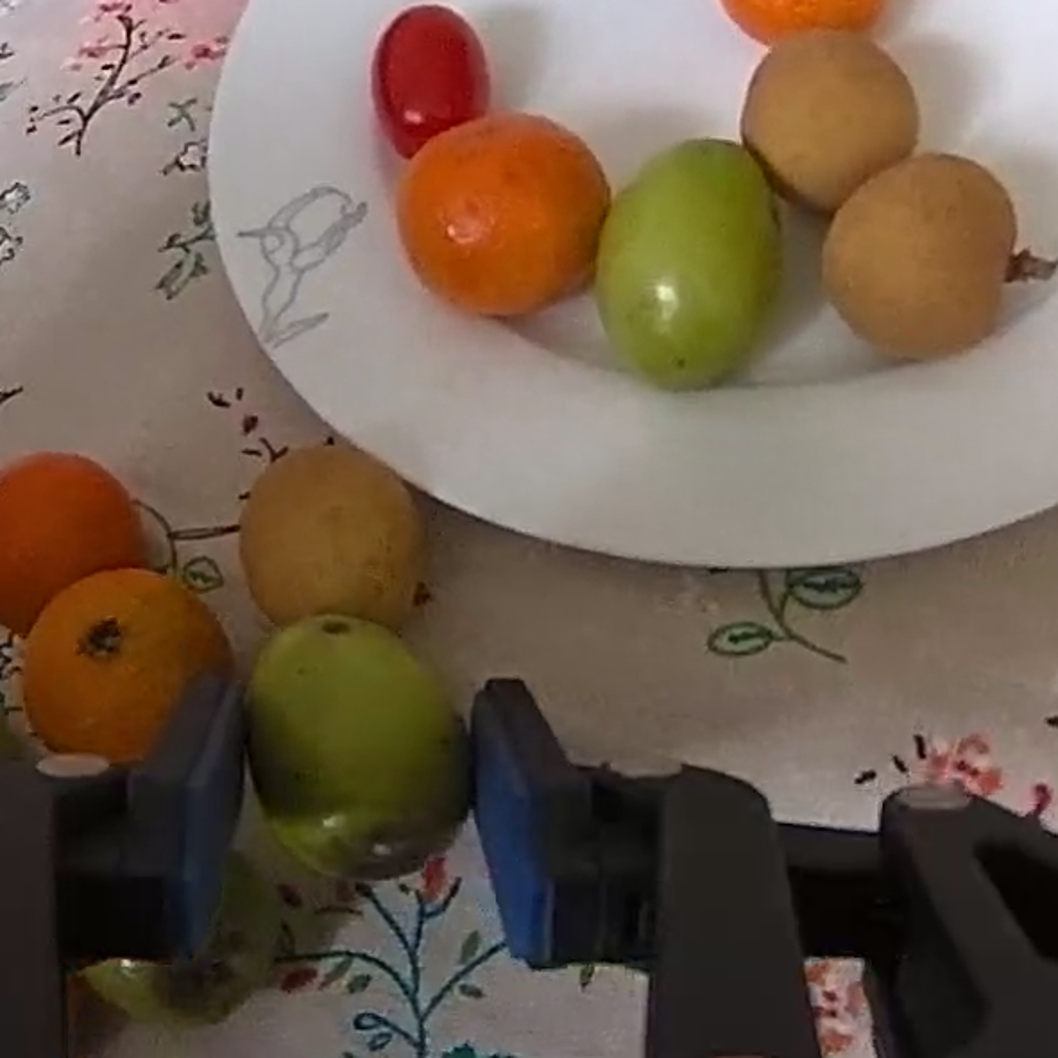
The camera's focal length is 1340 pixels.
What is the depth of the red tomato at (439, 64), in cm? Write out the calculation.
Actual size ≈ 2.1 cm
Edge pixels: (375, 103), (478, 42)
Size in pixels = sqrt((478 - 375)^2 + (103 - 42)^2) = 120 px
Distance from the camera = focal length * actual size / size in pixels = 1340 * 2.1 / 120 = 23.4 cm
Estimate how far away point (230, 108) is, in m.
0.245
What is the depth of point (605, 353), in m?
0.194
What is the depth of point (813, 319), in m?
0.187
